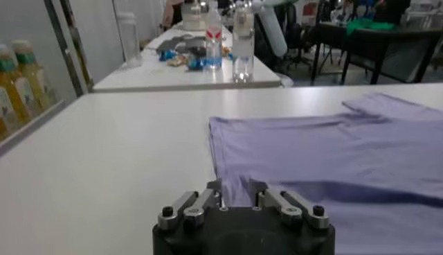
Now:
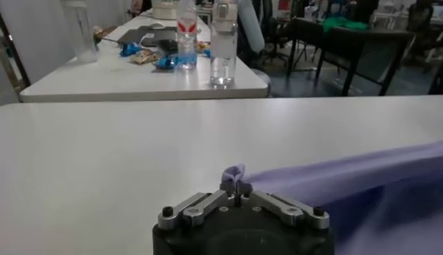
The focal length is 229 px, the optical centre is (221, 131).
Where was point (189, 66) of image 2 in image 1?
[215, 67]
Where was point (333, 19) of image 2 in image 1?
[357, 21]
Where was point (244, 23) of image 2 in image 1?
[267, 30]
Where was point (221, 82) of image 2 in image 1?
[241, 77]
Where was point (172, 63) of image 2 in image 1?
[201, 64]
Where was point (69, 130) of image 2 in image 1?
[130, 109]
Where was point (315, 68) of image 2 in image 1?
[341, 71]
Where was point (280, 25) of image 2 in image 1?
[304, 31]
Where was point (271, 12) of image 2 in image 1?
[295, 18]
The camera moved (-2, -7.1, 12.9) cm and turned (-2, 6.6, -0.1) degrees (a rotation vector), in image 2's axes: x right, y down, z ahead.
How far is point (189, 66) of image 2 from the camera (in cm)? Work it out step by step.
Same point in image 1: (215, 67)
Lens distortion: small
With the camera's turn undone = (215, 67) rotated by (2, -6.6, 0.1) degrees = (188, 58)
Disparity in y = 58 - 66 = -8 px, too small to triangulate
Depth by eye ≈ 72.8 cm
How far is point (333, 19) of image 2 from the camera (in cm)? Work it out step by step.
Same point in image 1: (357, 21)
Lens distortion: small
With the camera's turn undone = (357, 21) rotated by (2, -6.6, 0.1) degrees = (326, 18)
Disparity in x = 326 - 333 = -7 px, too small to triangulate
Depth by eye ≈ 252.0 cm
